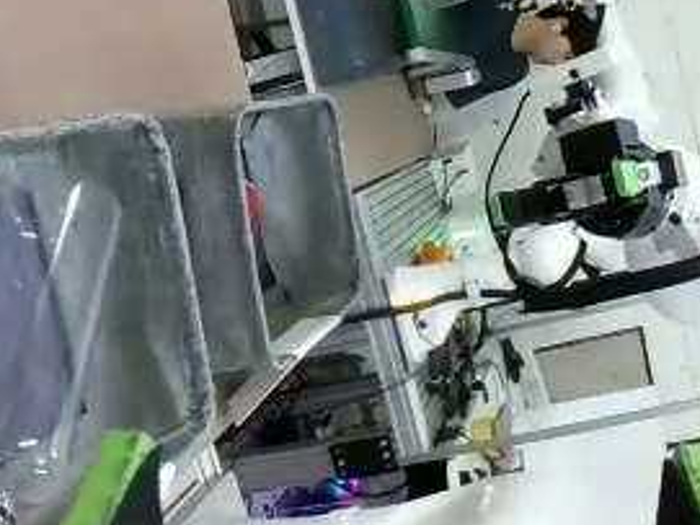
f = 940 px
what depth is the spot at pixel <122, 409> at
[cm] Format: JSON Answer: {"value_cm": 74.8}
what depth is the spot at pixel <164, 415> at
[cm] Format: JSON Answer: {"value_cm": 75.8}
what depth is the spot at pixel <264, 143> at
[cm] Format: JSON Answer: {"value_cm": 109.4}
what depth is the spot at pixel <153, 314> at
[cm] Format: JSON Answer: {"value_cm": 75.3}
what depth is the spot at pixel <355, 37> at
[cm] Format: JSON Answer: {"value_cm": 202.7}
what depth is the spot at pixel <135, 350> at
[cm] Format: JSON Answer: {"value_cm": 75.2}
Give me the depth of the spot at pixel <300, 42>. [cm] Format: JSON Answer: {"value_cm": 197.4}
